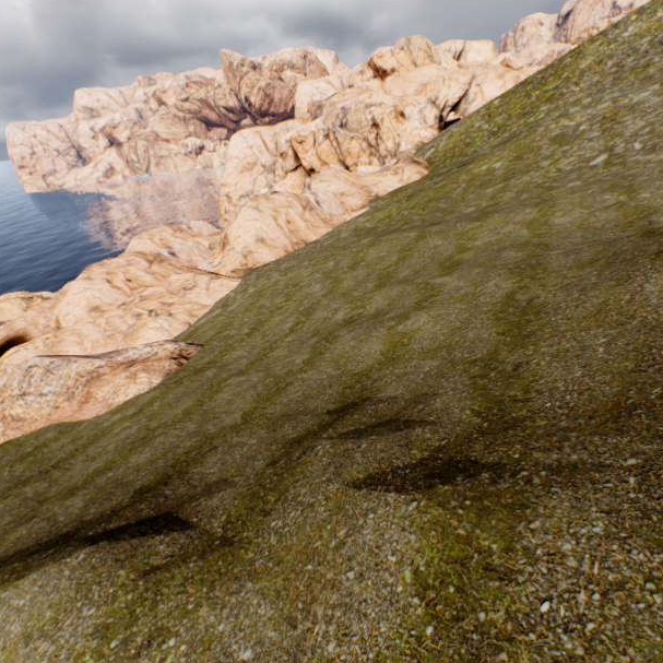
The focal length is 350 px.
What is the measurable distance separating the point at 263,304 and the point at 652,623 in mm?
20347

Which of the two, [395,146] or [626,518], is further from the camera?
[395,146]

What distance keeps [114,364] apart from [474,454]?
18.0 metres

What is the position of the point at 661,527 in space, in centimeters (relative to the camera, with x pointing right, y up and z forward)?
(278, -164, 292)

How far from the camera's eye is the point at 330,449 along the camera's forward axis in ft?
19.3

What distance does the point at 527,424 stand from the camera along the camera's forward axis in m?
4.96

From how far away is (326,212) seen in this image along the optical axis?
40196mm

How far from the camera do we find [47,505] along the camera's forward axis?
8660 mm

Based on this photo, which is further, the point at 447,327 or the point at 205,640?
the point at 447,327

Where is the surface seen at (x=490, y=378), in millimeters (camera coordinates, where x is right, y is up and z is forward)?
(3035, -882, 6604)

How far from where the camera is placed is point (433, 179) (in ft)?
129

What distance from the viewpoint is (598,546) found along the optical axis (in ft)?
9.71

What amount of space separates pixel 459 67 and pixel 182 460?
84181 mm

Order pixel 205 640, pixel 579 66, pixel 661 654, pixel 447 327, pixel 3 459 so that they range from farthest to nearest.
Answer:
pixel 579 66, pixel 3 459, pixel 447 327, pixel 205 640, pixel 661 654

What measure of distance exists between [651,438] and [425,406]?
3299mm

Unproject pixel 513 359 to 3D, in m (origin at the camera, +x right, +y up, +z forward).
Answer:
(3.60, -0.55, 6.83)

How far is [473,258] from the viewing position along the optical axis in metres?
14.5

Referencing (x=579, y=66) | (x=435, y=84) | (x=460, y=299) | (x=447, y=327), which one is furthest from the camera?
(x=435, y=84)

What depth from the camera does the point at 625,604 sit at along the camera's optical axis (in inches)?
101

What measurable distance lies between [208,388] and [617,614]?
12677mm

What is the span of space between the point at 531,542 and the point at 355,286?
584 inches

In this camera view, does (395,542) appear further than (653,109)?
No

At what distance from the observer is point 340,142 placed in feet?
217
